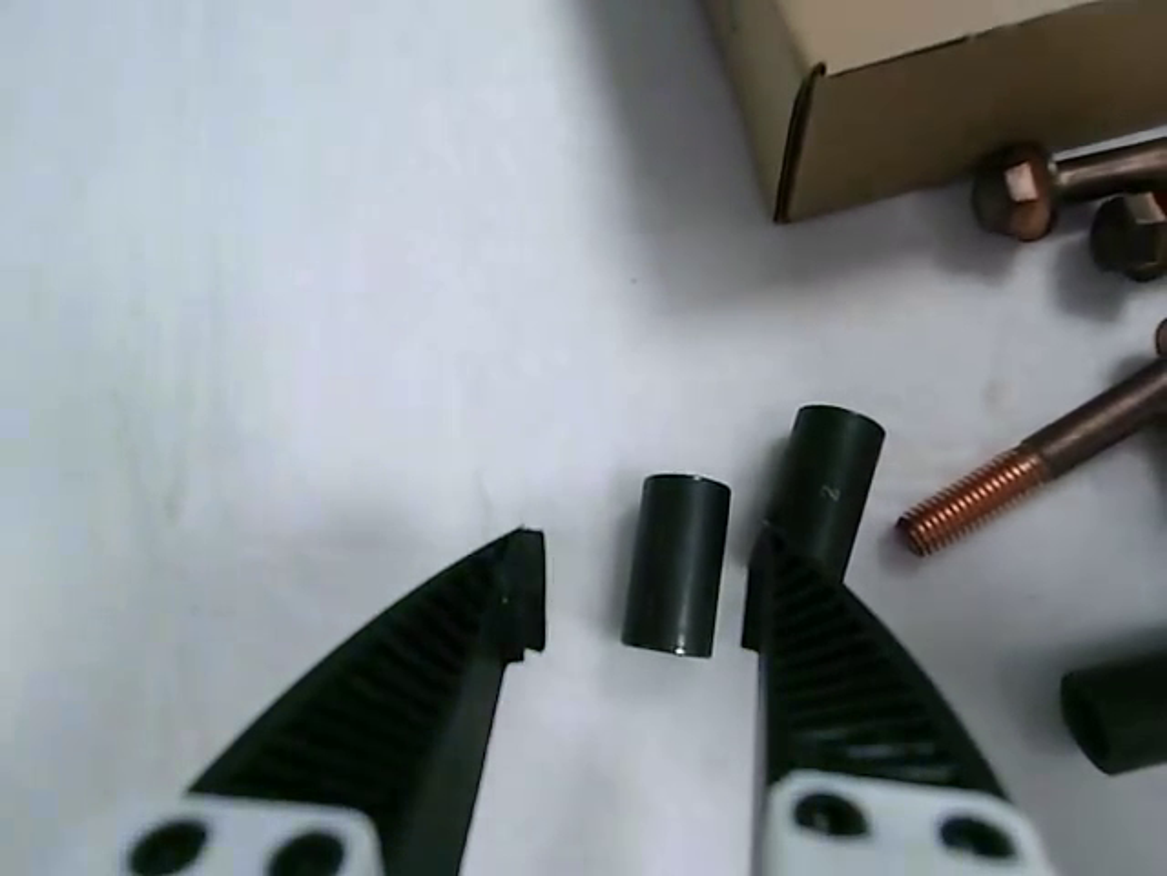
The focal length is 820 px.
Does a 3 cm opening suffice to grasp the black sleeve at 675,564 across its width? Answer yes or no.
Yes.
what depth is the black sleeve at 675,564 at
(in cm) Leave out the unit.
15.6
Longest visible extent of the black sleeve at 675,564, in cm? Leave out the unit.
3.3
